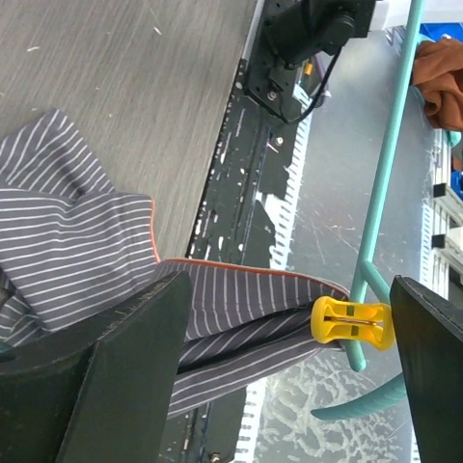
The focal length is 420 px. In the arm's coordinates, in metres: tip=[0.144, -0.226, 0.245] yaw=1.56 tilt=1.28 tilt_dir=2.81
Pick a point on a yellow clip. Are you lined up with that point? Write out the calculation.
Yellow clip: at (344, 320)
Going straight down, the gripper lands at: (57, 317)
Offset right in the image ≈ 0.026 m
Offset up in the image ≈ -0.012 m
Image right, in the arm's axes = (cos(yaw), sin(yaw)) = (cos(1.56), sin(1.56)) = (0.011, 1.000)
Image up, in the arm's axes = (-sin(yaw), cos(yaw)) = (-1.000, 0.011)
Move = offset right · image right + offset up · image up = 0.026 · (0.011, 1.000) + (-0.012) · (-1.000, 0.011) = (0.012, 0.026) m
New position = tip + move = (0.144, -0.226) + (0.012, 0.026) = (0.156, -0.200) m
Length of the move = √(0.012² + 0.026²) = 0.029 m
Lined up (within 0.02 m)? 0.029 ≥ 0.02, so no
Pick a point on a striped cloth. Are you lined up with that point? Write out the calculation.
Striped cloth: at (64, 229)
Going straight down, the gripper lands at: (57, 317)
Offset right in the image ≈ -0.013 m
Offset up in the image ≈ 0.060 m
Image right, in the arm's axes = (cos(yaw), sin(yaw)) = (cos(1.56), sin(1.56)) = (0.011, 1.000)
Image up, in the arm's axes = (-sin(yaw), cos(yaw)) = (-1.000, 0.011)
Move = offset right · image right + offset up · image up = -0.013 · (0.011, 1.000) + 0.060 · (-1.000, 0.011) = (-0.060, -0.012) m
New position = tip + move = (0.144, -0.226) + (-0.060, -0.012) = (0.084, -0.238) m
Length of the move = √((-0.060)² + (-0.012)²) = 0.061 m
Lined up (within 0.02 m)? 0.061 ≥ 0.02, so no
